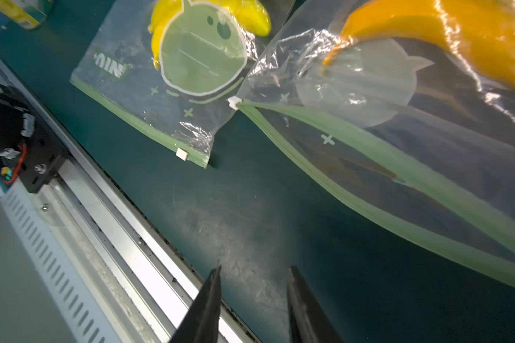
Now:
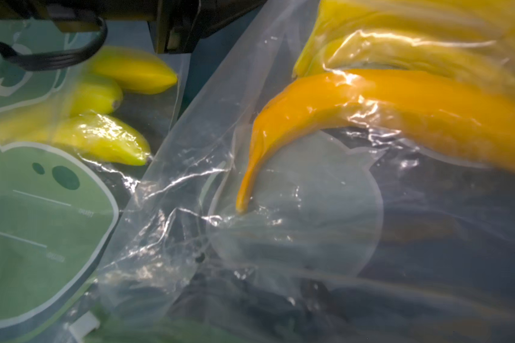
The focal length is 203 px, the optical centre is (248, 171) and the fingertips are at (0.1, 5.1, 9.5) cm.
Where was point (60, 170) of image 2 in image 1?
[222, 24]
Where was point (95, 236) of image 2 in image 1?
[235, 68]
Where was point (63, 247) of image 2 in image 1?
[218, 70]
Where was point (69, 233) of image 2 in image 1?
[220, 63]
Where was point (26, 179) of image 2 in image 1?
[201, 26]
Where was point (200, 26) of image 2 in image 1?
out of view
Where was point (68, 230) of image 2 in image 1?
[220, 62]
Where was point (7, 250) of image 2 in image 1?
[190, 64]
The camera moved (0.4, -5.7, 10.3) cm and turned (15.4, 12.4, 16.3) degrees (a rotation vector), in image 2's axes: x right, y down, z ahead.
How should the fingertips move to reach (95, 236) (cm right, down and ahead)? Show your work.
Same point in image 1: (235, 68)
Lens distortion: small, but non-square pixels can throw off triangulation
Estimated depth ≈ 13.1 cm
Right of the camera ≈ -9.8 cm
Down from the camera ≈ 3.9 cm
From the fingertips = (right, down, depth) − fingertips = (-9.8, 3.9, 13.1) − (0.1, 5.1, 9.5) = (-9.9, -1.2, 3.6) cm
Would closing now pinch that exact spot? no
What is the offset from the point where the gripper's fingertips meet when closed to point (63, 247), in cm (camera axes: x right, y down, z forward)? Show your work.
Same point in image 1: (218, 70)
Lens distortion: small, but non-square pixels can throw off triangulation
Estimated depth ≈ 12.9 cm
Right of the camera ≈ -11.7 cm
Down from the camera ≈ 4.5 cm
From the fingertips = (right, down, depth) − fingertips = (-11.7, 4.5, 12.9) − (0.1, 5.1, 9.5) = (-11.8, -0.6, 3.4) cm
Would closing now pinch that exact spot? no
